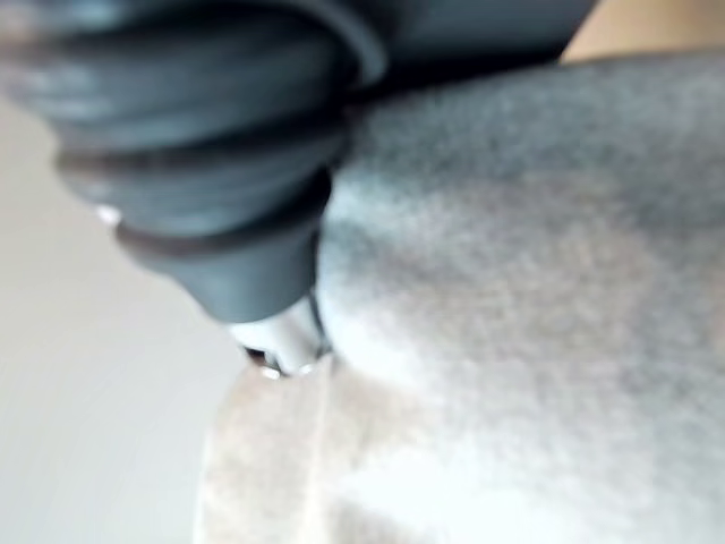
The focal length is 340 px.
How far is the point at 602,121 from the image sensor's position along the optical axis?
0.208 feet

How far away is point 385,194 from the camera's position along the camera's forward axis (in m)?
0.070

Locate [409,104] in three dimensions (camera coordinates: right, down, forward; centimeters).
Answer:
(1.2, -3.7, 7.0)

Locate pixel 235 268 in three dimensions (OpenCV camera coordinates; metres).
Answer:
(-0.021, -0.003, 0.060)

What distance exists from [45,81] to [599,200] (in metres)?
0.086

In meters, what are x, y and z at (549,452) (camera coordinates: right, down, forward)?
(0.035, 0.030, 0.059)

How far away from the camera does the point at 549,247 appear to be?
0.064 m

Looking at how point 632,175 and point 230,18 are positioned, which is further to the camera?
point 632,175

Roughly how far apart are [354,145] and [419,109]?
1.5cm

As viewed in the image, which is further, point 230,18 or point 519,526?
point 519,526

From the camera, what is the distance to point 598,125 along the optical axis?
0.208 ft

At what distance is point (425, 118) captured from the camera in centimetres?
6.9

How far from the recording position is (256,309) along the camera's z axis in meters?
0.071

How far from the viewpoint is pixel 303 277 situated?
0.072m

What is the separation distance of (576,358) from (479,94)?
5.3 cm

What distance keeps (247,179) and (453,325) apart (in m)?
0.046

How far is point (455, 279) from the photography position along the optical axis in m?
0.068

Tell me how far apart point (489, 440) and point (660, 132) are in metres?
0.065

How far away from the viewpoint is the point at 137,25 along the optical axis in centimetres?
3.7

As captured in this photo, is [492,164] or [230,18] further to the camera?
[492,164]
